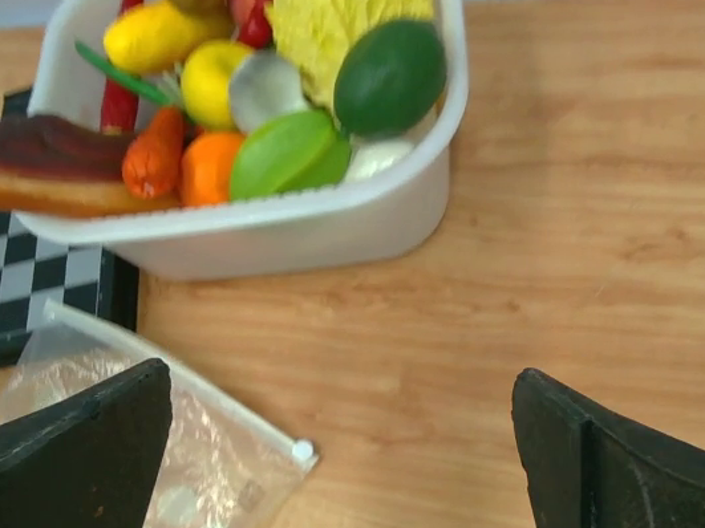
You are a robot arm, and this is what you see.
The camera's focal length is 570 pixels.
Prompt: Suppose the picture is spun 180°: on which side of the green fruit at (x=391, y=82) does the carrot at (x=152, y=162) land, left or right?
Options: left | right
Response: right

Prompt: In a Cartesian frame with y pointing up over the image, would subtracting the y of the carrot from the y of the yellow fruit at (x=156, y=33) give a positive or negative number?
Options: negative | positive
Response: positive

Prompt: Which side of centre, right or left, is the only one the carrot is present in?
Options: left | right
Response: left

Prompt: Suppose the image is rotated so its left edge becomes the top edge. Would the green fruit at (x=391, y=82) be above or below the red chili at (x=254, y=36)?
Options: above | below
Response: below

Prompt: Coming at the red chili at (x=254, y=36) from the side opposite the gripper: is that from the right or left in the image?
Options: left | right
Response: left

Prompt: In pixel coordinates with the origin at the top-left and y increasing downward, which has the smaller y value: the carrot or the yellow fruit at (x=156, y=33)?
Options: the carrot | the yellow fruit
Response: the yellow fruit

